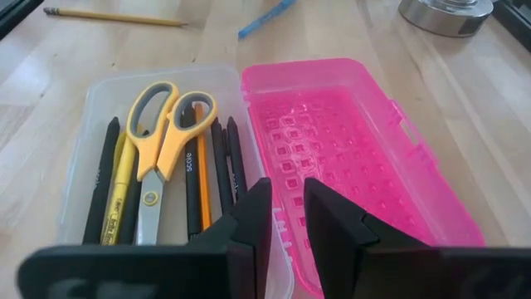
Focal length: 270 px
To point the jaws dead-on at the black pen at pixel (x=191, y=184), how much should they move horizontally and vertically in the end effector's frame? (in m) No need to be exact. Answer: The gripper should go 0.07 m left and 0.04 m down.
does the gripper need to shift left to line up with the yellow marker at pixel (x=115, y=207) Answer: Yes
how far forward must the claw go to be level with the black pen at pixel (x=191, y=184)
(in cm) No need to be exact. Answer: Looks like 9 cm.
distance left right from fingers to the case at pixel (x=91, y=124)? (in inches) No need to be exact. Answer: I'd say 7 in left.
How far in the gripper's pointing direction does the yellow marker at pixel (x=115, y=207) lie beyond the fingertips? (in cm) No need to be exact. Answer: Something like 7 cm.
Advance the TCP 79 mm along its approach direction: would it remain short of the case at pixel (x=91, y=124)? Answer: Yes
